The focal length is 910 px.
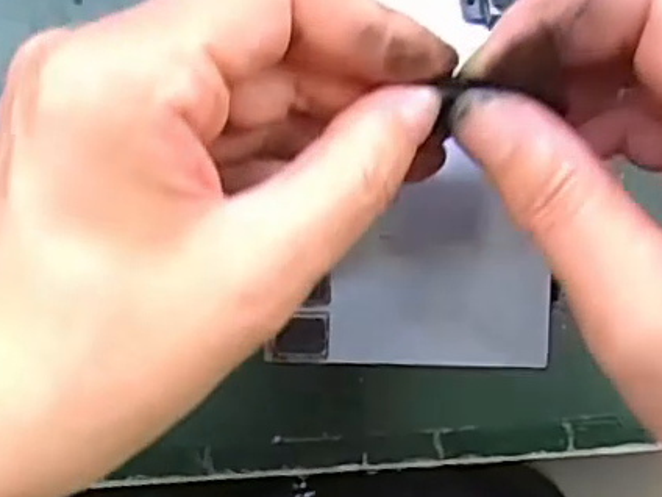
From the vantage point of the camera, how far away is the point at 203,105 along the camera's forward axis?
0.163m

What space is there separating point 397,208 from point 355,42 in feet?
0.274

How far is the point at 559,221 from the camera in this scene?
7.62 inches

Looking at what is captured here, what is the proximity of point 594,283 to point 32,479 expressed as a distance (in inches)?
4.68

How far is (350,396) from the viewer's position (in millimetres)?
336

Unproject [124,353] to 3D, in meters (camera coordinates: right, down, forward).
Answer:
(-0.038, 0.019, 0.163)

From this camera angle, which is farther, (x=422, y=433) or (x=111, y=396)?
(x=422, y=433)

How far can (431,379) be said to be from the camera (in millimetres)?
338

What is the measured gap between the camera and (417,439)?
339 millimetres

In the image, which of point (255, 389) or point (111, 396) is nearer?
point (111, 396)

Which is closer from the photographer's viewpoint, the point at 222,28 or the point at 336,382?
the point at 222,28

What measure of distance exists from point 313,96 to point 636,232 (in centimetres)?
7.3

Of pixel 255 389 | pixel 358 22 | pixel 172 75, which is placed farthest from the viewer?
pixel 255 389

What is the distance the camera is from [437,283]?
260 mm

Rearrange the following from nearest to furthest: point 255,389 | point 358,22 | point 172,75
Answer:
point 172,75 → point 358,22 → point 255,389

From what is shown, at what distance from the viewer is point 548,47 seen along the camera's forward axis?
19.1 cm

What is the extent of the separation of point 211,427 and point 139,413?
16.3 centimetres

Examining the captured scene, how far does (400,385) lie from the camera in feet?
1.107

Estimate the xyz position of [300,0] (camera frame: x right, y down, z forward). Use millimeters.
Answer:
(-6, -47, 174)

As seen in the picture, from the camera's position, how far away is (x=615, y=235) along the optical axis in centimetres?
19.0

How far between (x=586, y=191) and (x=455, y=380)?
15.8cm

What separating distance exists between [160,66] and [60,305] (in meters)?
0.046

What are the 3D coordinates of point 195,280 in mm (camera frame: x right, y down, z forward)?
(-25, 6, 166)
